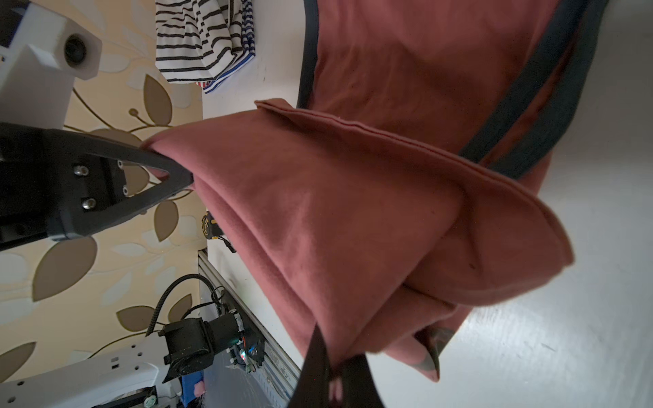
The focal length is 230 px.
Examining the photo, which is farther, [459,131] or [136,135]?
[136,135]

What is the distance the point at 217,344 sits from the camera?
46.6cm

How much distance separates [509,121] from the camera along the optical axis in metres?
0.149

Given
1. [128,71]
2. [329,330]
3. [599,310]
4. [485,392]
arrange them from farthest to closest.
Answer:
[128,71]
[485,392]
[599,310]
[329,330]

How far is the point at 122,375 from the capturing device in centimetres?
36.4

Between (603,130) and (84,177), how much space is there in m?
0.342

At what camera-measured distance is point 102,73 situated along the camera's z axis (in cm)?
51.0

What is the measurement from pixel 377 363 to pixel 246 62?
0.463 metres

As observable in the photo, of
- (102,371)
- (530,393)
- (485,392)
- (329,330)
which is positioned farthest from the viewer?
(102,371)

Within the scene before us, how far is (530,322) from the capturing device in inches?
6.26

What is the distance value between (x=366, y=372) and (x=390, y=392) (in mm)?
244

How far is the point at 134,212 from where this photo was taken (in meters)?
0.188

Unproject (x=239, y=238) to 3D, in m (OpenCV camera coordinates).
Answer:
(-0.058, 0.023, 0.139)

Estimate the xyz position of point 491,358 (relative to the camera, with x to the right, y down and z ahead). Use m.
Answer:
(0.123, 0.117, 0.178)

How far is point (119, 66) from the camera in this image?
52.6 centimetres

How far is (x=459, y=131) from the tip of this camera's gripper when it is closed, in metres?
0.159

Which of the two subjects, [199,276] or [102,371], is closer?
[102,371]

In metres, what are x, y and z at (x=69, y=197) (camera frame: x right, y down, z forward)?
(-0.192, -0.001, 0.166)

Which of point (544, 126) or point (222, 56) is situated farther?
point (222, 56)

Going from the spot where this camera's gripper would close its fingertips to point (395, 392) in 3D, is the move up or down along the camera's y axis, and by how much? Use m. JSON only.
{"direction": "down", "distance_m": 0.144}

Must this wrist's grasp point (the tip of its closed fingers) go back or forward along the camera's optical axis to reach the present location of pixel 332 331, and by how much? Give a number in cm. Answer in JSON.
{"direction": "back", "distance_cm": 1.7}

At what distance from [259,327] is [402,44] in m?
0.502

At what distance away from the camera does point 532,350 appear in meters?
0.160

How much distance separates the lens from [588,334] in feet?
0.457

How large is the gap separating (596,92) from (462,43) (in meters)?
0.083

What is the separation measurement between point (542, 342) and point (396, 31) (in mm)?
250

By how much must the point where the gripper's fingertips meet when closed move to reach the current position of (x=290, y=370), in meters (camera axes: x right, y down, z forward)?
(-0.074, 0.226, 0.298)
